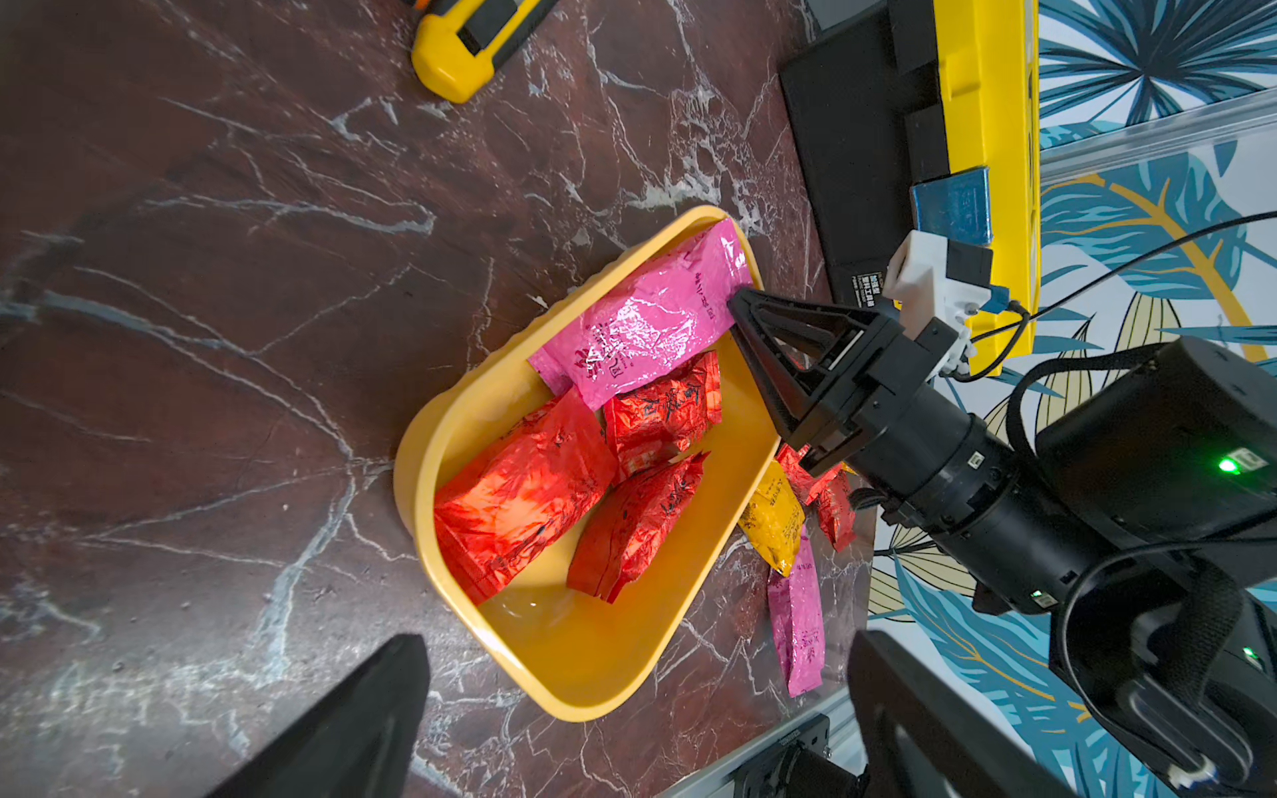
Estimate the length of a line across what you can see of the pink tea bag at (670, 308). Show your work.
True span ~ 13.3 cm
Opposite edges: (551, 389), (746, 258)
Apparent span = sqrt((746 - 551)**2 + (389 - 258)**2) = 235 px
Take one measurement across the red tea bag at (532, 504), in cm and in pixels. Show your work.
True span ~ 5.4 cm
Opposite edges: (484, 450), (560, 535)
Apparent span = sqrt((560 - 484)**2 + (535 - 450)**2) = 114 px
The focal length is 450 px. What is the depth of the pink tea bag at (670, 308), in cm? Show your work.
Depth = focal length * true span / apparent span = 450 * 13.3 / 235 = 25.5 cm
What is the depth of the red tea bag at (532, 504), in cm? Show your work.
Depth = focal length * true span / apparent span = 450 * 5.4 / 114 = 21.3 cm
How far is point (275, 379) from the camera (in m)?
0.17
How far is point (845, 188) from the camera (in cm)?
45.4
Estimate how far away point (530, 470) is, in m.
0.21
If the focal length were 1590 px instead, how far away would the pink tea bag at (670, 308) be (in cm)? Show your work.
Depth = focal length * true span / apparent span = 1590 * 13.3 / 235 = 90.0 cm
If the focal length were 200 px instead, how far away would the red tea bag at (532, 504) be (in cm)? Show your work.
Depth = focal length * true span / apparent span = 200 * 5.4 / 114 = 9.5 cm
